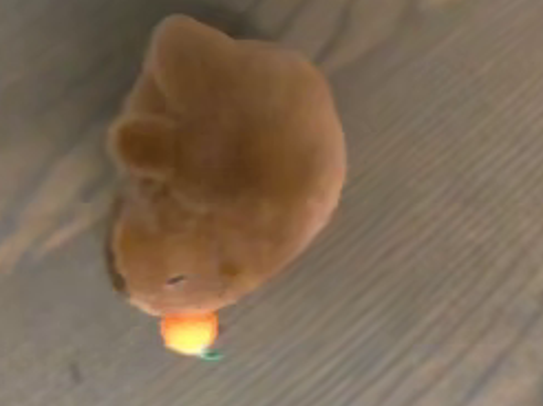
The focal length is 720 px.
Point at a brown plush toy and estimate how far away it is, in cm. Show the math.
Position in the image: (224, 131)
Edge pixels: (172, 318), (264, 42)
Span in the image = √((264 − 172)² + (318 − 42)²) = 291 px
True span ≈ 11.1 cm
Distance = focal length × true span / span in the image = 720 × 11.1 / 291 = 27.5 cm
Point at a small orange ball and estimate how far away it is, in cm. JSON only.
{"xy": [190, 329], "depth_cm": 28.1}
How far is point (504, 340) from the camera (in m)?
0.318
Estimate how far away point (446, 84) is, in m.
0.354
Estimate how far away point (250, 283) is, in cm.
27.3
